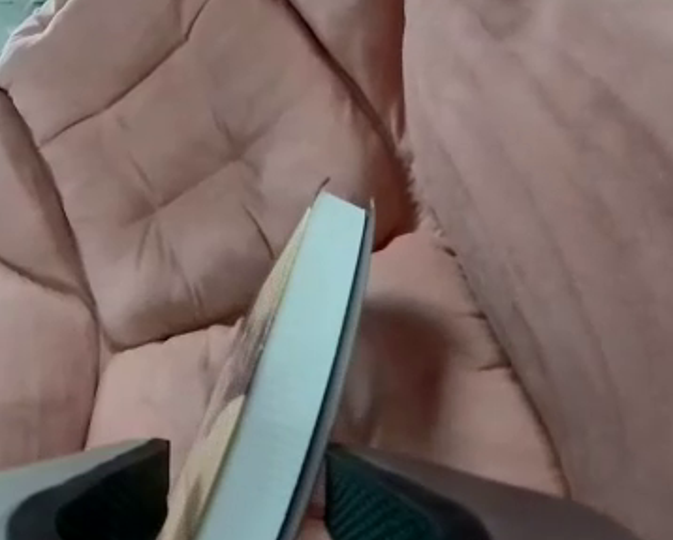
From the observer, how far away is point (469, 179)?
0.438ft

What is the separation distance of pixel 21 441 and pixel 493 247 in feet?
1.23

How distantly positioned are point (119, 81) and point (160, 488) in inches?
14.52

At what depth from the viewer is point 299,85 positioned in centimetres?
22.3

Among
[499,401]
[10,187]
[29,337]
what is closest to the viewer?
[499,401]

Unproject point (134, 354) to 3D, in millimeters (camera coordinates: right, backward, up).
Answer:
(-222, -252, -94)

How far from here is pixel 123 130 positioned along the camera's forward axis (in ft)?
0.78

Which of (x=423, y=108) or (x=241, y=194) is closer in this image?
(x=423, y=108)

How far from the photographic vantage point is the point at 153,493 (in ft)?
0.20

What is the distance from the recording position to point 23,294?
18.8 centimetres

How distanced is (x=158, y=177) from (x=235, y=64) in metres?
0.14

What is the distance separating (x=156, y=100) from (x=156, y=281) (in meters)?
0.20

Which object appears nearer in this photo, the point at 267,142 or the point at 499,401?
the point at 499,401

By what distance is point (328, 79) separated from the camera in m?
0.22

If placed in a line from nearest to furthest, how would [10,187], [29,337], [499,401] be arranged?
1. [499,401]
2. [29,337]
3. [10,187]

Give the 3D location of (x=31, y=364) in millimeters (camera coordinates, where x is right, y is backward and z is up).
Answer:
(-294, -161, -88)

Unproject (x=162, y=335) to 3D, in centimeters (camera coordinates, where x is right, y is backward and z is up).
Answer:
(-19.3, -27.1, -7.3)

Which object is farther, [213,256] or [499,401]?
[213,256]

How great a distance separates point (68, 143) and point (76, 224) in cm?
10.4

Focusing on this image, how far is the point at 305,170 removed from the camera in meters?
0.23

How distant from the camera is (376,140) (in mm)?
227

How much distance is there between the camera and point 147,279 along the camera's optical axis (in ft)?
0.85

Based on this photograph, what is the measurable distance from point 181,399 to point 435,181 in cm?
26.5
